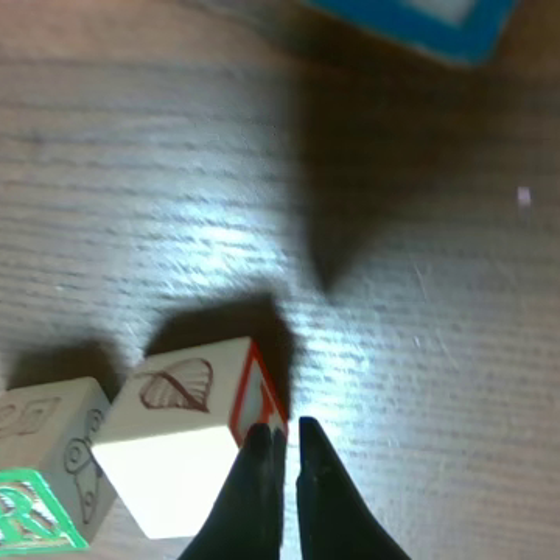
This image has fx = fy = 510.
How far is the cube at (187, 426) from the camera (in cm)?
10.9
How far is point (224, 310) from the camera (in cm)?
11.7
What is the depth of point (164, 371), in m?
0.12
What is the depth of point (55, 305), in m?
0.12
